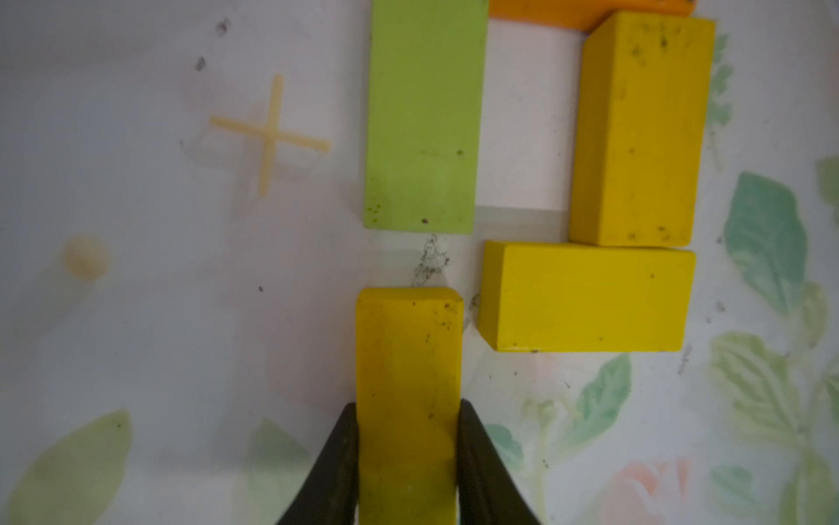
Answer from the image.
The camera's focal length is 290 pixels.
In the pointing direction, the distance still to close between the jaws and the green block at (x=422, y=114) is 2.1 centimeters.
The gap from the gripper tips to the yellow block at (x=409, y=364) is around 2.9 centimeters.
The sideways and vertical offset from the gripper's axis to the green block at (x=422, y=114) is 0.3 centimeters to the right and 8.4 centimeters up.
